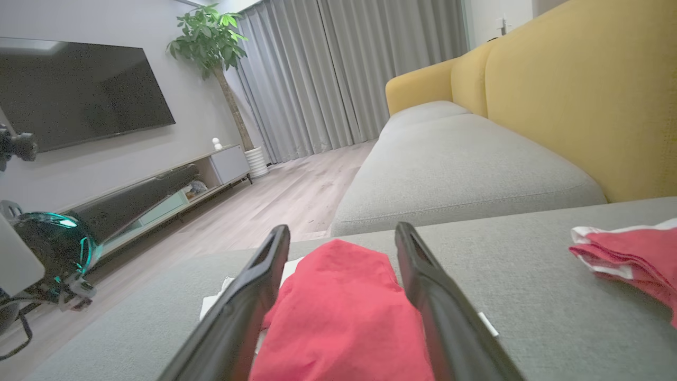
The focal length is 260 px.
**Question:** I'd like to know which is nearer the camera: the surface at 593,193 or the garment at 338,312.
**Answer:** The garment at 338,312.

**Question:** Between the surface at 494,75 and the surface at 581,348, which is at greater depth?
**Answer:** The surface at 494,75.

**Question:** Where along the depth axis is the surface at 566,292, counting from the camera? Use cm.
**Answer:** 21.5 cm.

